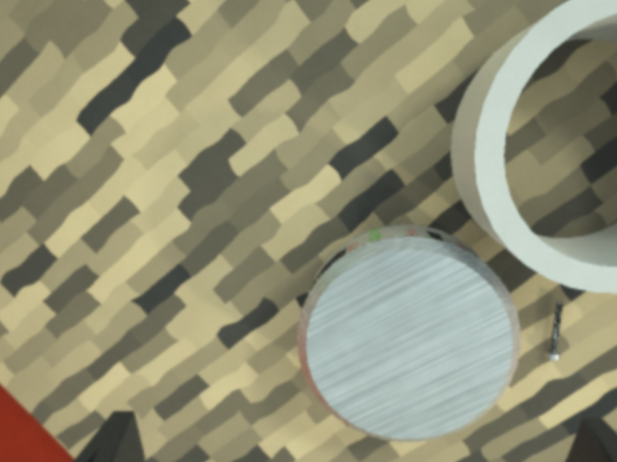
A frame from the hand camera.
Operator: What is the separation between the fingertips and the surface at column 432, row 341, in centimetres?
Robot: 8.2 cm.
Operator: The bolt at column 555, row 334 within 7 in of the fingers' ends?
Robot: Yes.
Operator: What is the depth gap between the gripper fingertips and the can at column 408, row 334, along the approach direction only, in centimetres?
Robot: 7.1 cm.
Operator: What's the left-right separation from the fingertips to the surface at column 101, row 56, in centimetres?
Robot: Left 9.8 cm.
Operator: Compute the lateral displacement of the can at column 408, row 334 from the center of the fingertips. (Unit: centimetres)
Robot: Right 2.4 cm.
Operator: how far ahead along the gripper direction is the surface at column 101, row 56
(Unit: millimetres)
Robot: 143 mm.
